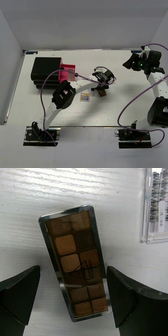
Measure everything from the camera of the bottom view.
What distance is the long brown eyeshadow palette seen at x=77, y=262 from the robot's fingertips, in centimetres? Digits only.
0.9
